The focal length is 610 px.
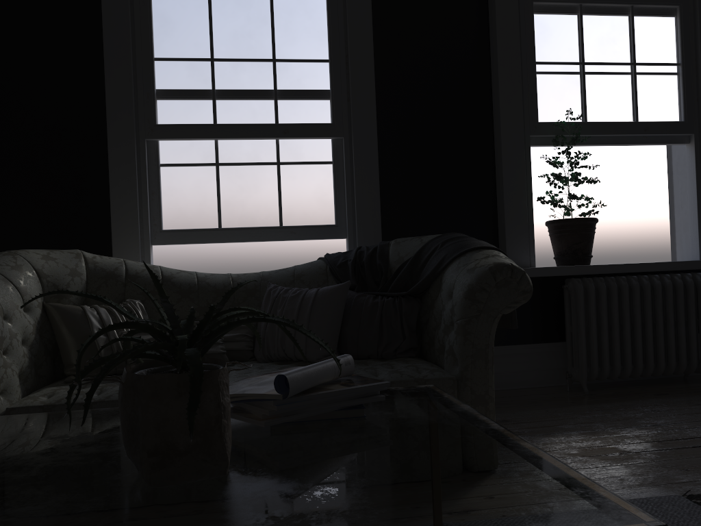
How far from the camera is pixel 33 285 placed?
10.2ft

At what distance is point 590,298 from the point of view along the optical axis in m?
4.32

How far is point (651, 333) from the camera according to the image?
4.38 m

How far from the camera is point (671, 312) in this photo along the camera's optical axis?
4.41 m

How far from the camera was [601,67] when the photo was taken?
4.66 meters

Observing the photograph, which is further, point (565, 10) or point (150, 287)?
point (565, 10)

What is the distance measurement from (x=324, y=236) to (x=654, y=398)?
2.50 m

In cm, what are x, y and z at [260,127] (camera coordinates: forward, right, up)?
(424, -63, 104)

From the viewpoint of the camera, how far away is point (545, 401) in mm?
4141

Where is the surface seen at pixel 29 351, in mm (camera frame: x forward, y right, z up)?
(2946, -1560, -371)

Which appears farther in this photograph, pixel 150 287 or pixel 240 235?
pixel 240 235

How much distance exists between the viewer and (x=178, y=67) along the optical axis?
419 centimetres

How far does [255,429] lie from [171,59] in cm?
347

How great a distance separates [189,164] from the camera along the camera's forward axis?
4240 mm

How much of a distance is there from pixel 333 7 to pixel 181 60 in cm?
114

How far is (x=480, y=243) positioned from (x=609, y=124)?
2111mm

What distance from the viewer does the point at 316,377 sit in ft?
4.62

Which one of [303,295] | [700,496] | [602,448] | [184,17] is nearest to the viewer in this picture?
[700,496]

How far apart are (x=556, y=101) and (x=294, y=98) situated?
1.99 m

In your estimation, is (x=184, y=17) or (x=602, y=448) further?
(x=184, y=17)

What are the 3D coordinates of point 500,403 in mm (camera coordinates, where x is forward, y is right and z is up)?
(4109, 1013, -870)

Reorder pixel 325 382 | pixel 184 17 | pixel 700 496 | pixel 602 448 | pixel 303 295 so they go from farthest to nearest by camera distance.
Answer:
1. pixel 184 17
2. pixel 303 295
3. pixel 602 448
4. pixel 700 496
5. pixel 325 382

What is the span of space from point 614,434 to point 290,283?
201cm
